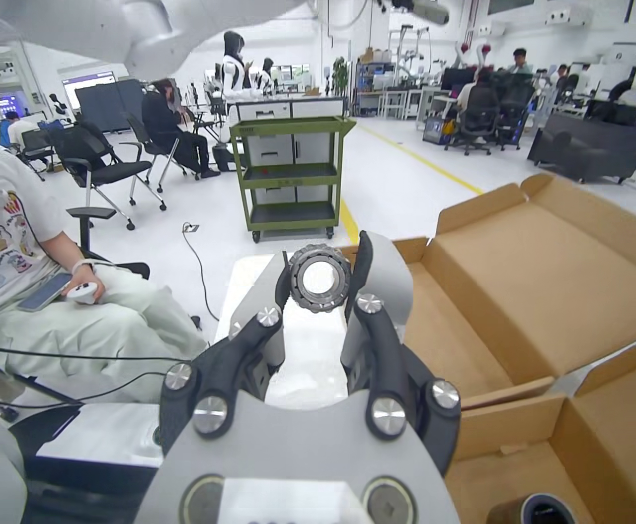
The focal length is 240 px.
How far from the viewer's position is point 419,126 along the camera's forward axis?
454.5cm

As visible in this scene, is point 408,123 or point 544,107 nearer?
point 544,107

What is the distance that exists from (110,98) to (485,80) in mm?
6596

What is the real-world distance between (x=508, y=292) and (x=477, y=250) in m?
0.10

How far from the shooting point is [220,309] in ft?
4.03

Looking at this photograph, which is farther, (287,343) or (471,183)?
(471,183)

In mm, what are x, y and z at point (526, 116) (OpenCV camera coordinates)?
(3397, -2091, 3424)

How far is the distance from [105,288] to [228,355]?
781 mm

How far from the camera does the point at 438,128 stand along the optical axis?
3.62 meters

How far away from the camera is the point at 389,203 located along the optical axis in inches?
82.26

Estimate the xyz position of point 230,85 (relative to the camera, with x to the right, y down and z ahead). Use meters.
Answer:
(-0.941, -1.937, 2.720)

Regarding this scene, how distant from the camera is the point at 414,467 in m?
0.05

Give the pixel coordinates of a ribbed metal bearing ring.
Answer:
(321,284)

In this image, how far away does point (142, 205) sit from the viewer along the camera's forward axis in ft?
7.71

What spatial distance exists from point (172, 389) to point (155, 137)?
125.91 inches

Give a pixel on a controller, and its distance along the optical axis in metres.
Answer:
(82, 289), 0.577 metres

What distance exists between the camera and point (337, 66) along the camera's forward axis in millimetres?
5059

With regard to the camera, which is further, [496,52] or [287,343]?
[496,52]

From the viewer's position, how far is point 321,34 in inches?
192.60
